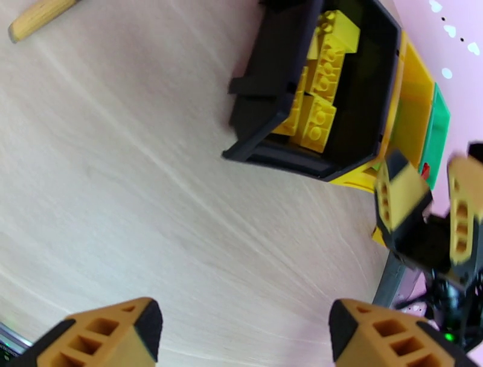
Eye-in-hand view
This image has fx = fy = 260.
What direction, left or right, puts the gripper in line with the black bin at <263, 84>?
right
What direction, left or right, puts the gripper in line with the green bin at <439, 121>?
right
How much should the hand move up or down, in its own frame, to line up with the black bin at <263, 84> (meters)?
up: 0.072 m
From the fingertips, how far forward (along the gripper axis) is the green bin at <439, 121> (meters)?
0.275 m
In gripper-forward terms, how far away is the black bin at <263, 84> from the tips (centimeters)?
10.9 cm
